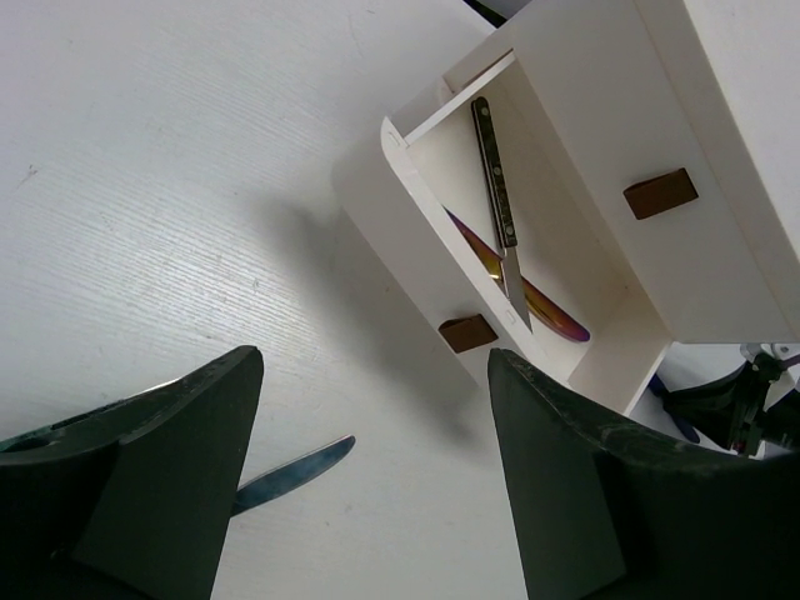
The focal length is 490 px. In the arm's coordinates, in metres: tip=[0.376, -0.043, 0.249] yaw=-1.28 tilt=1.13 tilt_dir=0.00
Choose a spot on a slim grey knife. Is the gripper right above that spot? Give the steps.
Slim grey knife: pixel (481, 115)
Going straight down, the gripper lands at: (212, 373)
Gap right in the picture ~ 0.162 m
Gap up in the picture ~ 0.194 m
Picture right, in the arm's axes = (cos(yaw), sin(yaw)) = (cos(-1.28), sin(-1.28)) = (0.287, -0.958)
Picture up, in the arm's axes = (-sin(yaw), cos(yaw)) = (0.958, 0.287)
Move = gap right * picture right + gap up * picture up = 0.162 * (0.287, -0.958) + 0.194 * (0.958, 0.287) = (0.232, -0.100) m
Target = tip + move = (0.376, -0.043) + (0.232, -0.100) = (0.608, -0.143) m
Length of the move = sqrt(0.232**2 + (-0.100)**2) = 0.253 m
Lined up (within 0.02 m)? 0.253 >= 0.02, so no
